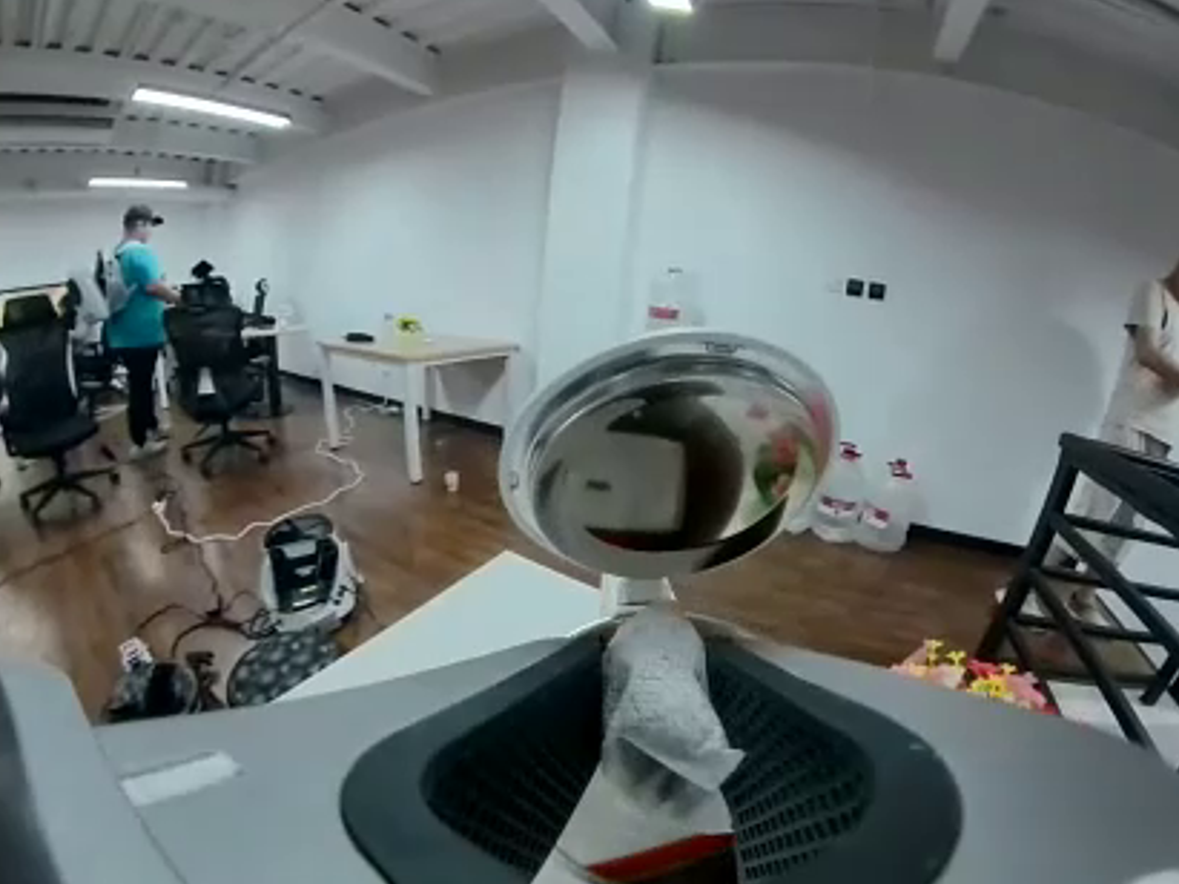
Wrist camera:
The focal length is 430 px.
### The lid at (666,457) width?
12.0 centimetres

